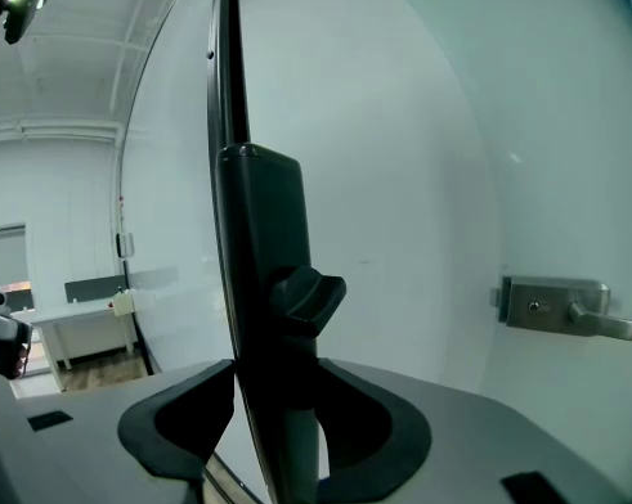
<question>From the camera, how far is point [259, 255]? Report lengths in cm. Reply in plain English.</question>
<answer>From the viewpoint of this photo, point [259, 255] is 7.6 cm away.</answer>
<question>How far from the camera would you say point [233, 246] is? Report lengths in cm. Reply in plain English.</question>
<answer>From the viewpoint of this photo, point [233, 246] is 7.3 cm away.</answer>
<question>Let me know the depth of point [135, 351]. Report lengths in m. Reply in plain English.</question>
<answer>The camera sees point [135, 351] at a depth of 1.511 m.</answer>
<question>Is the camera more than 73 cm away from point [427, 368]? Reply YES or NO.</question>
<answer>NO.</answer>
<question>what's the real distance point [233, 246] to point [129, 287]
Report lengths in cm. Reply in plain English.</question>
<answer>The estimated distance from point [129, 287] to point [233, 246] is 111.6 cm.</answer>
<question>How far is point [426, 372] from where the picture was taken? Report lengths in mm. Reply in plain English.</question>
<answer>The camera sees point [426, 372] at a depth of 324 mm.</answer>
